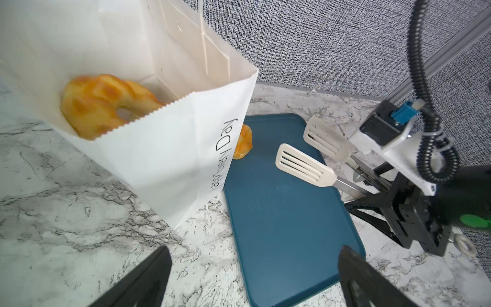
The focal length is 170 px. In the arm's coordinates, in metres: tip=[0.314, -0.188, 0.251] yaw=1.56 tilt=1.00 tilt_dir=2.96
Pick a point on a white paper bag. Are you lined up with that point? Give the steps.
White paper bag: pixel (147, 42)
Spot straight below the gripper: (213, 259)
Offset right in the picture ~ -0.137 m
Offset up in the picture ~ 0.257 m
Picture right, in the arm's axes = (cos(yaw), sin(yaw)) = (cos(1.56), sin(1.56)) = (0.011, 1.000)
Picture up, in the arm's axes = (-sin(yaw), cos(yaw)) = (-1.000, 0.011)
Move = offset right * picture right + offset up * picture up = -0.137 * (0.011, 1.000) + 0.257 * (-1.000, 0.011) = (-0.259, -0.134) m
New position = tip + move = (0.314, -0.188) + (-0.259, -0.134) = (0.055, -0.322) m
Distance to move = sqrt((-0.259)**2 + (-0.134)**2) = 0.292 m
Lined up (within 0.02 m)? 0.292 >= 0.02, so no
